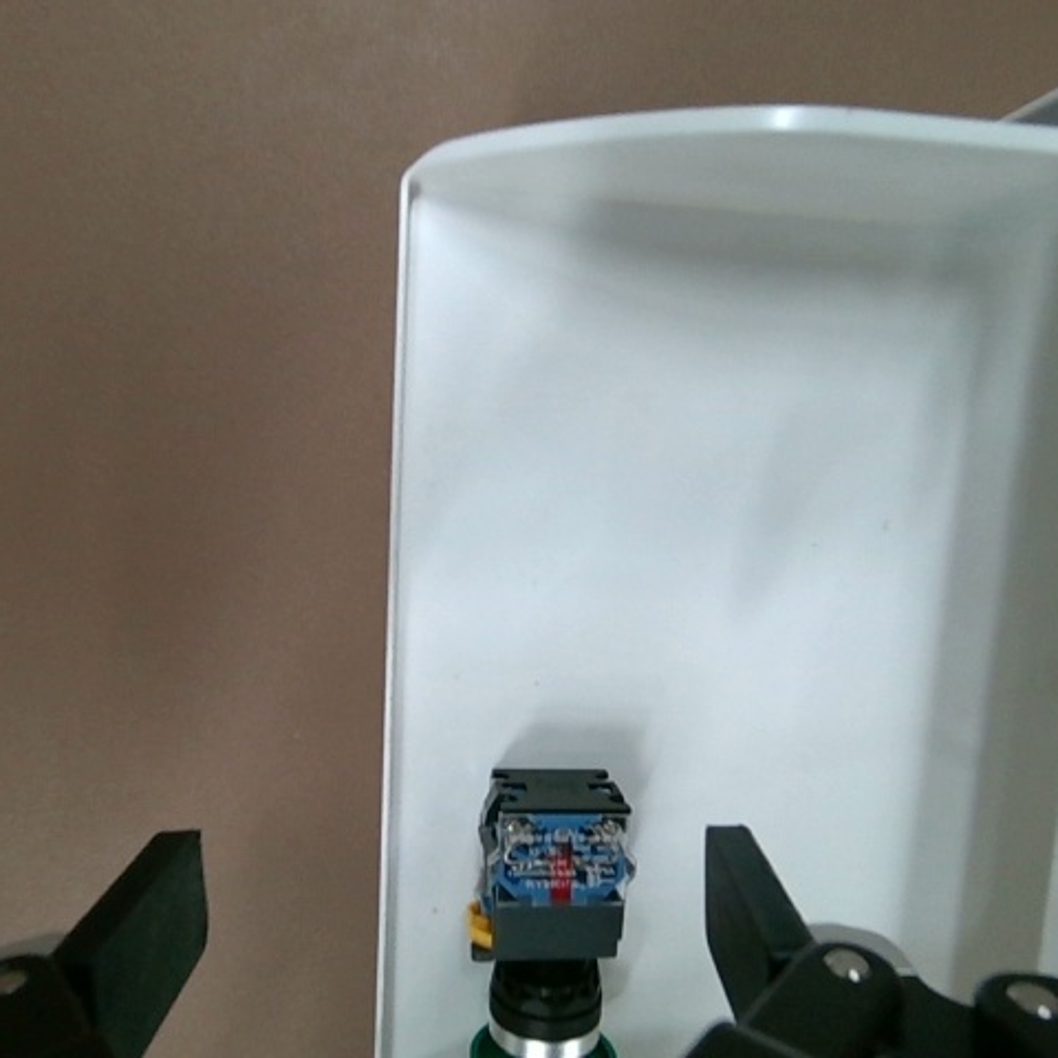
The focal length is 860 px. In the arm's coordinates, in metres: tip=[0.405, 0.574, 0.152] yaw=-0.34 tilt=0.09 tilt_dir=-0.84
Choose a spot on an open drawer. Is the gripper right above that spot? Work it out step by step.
Open drawer: at (682, 441)
Going straight down, the gripper lands at: (448, 716)
Gap right in the image ~ 0.064 m
Gap up in the image ~ 0.073 m
Image right, in the arm's axes = (cos(yaw), sin(yaw)) = (cos(-0.34), sin(-0.34)) = (0.943, -0.333)
Image up, in the arm's axes = (-sin(yaw), cos(yaw)) = (0.333, 0.943)
Move = gap right * image right + gap up * image up = 0.064 * (0.943, -0.333) + 0.073 * (0.333, 0.943) = (0.085, 0.048) m
New position = tip + move = (0.405, 0.574) + (0.085, 0.048) = (0.490, 0.622) m
Distance to move = sqrt(0.085**2 + 0.048**2) = 0.098 m
Lined up (within 0.02 m)? 0.098 >= 0.02, so no
